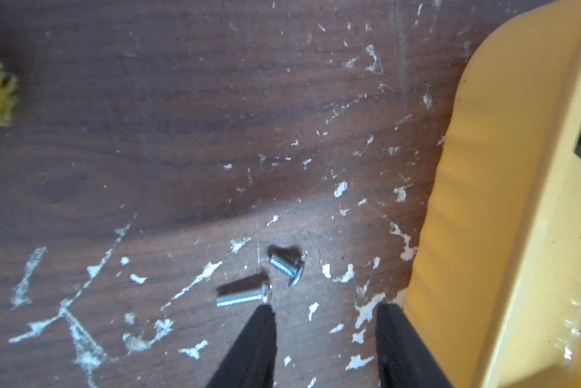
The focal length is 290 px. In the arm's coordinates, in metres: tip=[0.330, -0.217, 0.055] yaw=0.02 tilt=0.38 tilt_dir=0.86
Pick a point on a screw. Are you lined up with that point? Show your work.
Screw: pixel (260, 294)
Where the gripper would land: (299, 254)
Gap right in the picture ~ -0.019 m
Gap up in the picture ~ -0.016 m
Picture right, in the arm's axes = (cos(yaw), sin(yaw)) = (cos(0.02), sin(0.02)) = (1.000, 0.020)
Picture up, in the arm's axes = (-sin(yaw), cos(yaw)) = (-0.020, 1.000)
Move = gap right * picture right + gap up * picture up = -0.019 * (1.000, 0.020) + (-0.016) * (-0.020, 1.000) = (-0.019, -0.016) m
Goal = tip + move = (0.330, -0.217) + (-0.019, -0.016) = (0.311, -0.233) m
Length of the move = sqrt((-0.019)**2 + (-0.016)**2) = 0.025 m
Lined up (within 0.02 m)? 0.025 >= 0.02, so no
